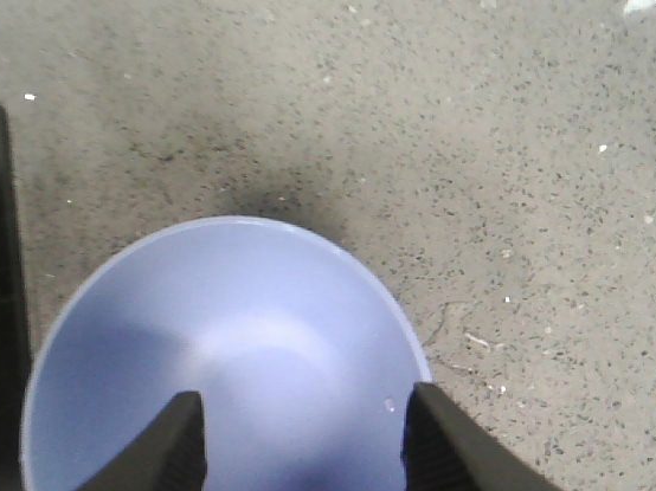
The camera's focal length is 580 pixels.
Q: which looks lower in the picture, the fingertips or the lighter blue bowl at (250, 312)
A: The fingertips.
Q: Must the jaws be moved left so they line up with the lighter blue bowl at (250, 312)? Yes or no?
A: Yes.
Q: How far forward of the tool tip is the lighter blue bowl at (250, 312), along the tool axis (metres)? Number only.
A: 0.154
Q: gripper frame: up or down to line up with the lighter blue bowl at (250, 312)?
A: down
